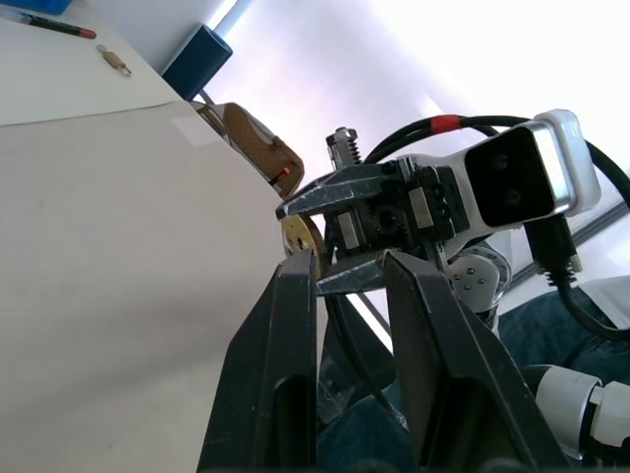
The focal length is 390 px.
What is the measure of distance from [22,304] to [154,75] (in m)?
0.539

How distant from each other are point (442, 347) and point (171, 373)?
283mm

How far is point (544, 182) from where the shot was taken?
16.4 centimetres

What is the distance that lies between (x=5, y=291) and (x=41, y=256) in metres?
0.042

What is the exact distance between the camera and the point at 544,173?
16.3 cm

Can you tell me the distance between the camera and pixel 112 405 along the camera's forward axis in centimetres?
25.0

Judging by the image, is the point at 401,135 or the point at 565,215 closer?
the point at 565,215

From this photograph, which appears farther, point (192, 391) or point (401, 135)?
point (192, 391)

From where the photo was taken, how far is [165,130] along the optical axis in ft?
1.865

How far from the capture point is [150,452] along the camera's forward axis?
0.248 metres

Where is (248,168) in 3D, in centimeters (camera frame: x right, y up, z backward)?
(-11.8, 12.1, -70.4)

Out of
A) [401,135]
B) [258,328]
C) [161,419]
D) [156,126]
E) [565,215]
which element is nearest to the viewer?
[258,328]

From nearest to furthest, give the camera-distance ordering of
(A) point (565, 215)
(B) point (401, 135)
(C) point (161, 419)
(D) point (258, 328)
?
(D) point (258, 328)
(A) point (565, 215)
(B) point (401, 135)
(C) point (161, 419)

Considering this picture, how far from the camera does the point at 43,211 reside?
0.314 m

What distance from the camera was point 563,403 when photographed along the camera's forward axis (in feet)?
1.027

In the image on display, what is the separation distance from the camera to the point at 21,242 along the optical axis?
28.0 cm

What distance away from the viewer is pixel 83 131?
0.422m

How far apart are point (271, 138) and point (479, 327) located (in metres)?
1.264

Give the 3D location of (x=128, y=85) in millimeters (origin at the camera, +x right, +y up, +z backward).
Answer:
(-274, 223, -577)

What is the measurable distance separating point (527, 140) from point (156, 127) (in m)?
0.513

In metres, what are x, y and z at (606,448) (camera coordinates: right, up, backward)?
(0.214, -0.156, -0.285)
